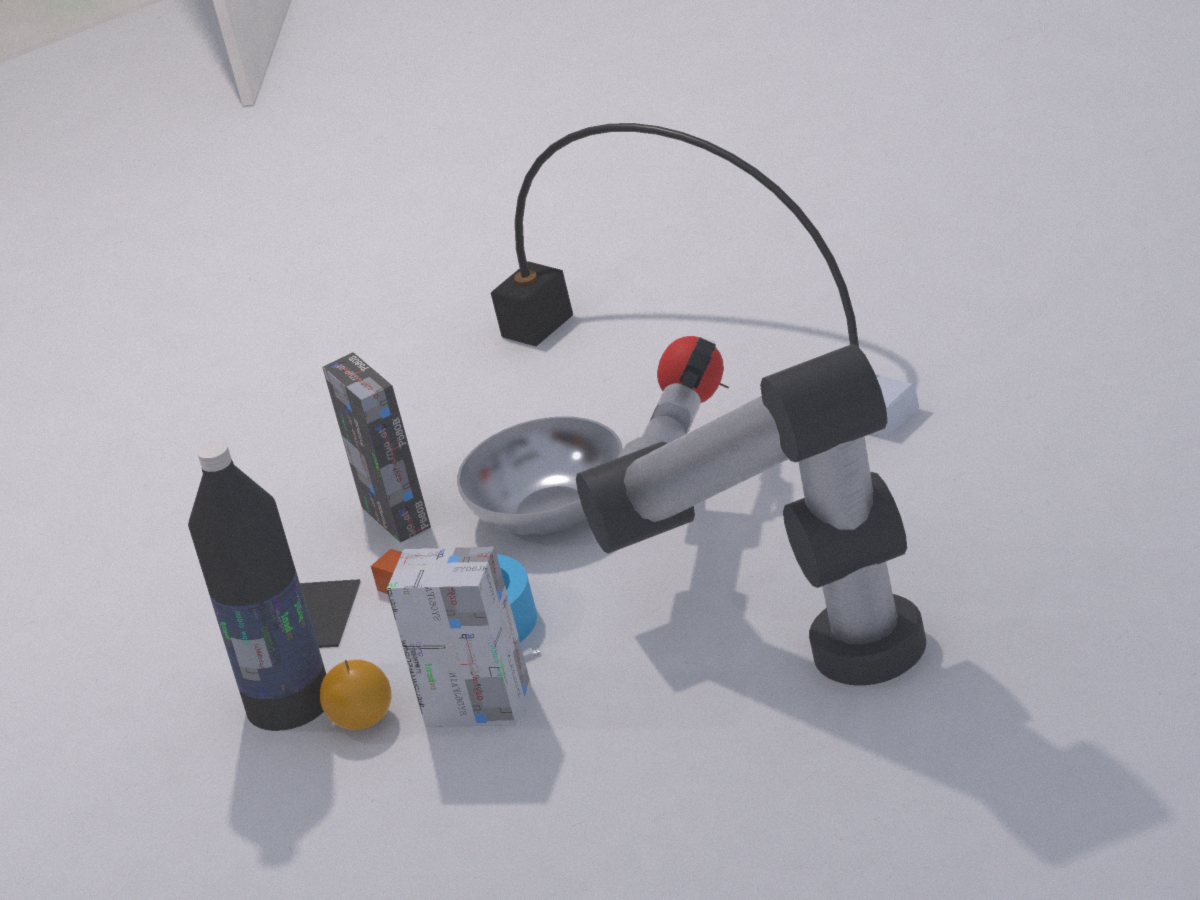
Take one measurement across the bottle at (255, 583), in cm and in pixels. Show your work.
Actual size ~ 8.6 cm
Edge pixels: (210, 597), (295, 571)
Size in pixels = sqrt((295 - 210)**2 + (597 - 571)**2) = 89 px
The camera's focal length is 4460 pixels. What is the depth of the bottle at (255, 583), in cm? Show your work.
Depth = focal length * actual size / size in pixels = 4460 * 8.6 / 89 = 431.0 cm
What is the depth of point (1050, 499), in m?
4.47
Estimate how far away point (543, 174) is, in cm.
520.8
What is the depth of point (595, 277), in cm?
499.4
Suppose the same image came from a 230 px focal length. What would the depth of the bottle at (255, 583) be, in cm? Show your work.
Depth = focal length * actual size / size in pixels = 230 * 8.6 / 89 = 22.2 cm
